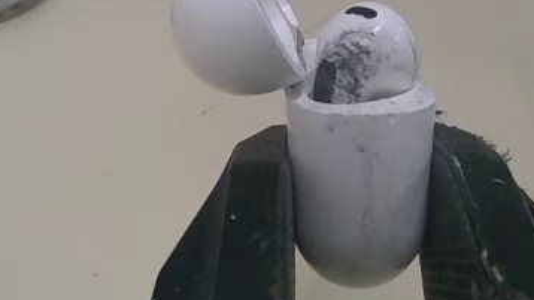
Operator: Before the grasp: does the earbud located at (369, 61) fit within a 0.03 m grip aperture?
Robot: Yes
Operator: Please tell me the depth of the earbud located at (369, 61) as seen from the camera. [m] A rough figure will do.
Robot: Approximately 0.08 m.
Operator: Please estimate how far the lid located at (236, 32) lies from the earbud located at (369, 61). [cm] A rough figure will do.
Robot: I get 2 cm.
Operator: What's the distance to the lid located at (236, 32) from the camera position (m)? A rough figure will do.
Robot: It's roughly 0.08 m from the lens.
